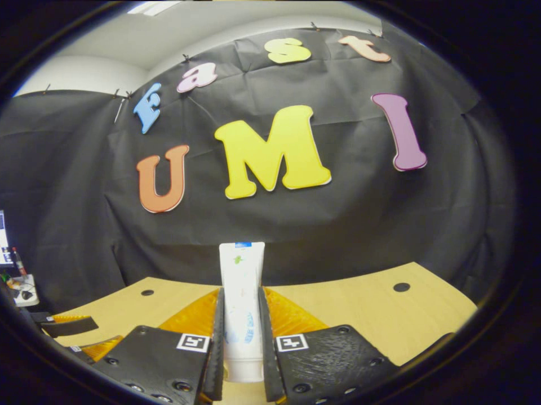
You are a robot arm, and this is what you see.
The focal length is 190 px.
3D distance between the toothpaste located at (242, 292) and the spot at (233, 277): 0.016m
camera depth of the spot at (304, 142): 0.546m
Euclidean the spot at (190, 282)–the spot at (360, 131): 0.904m
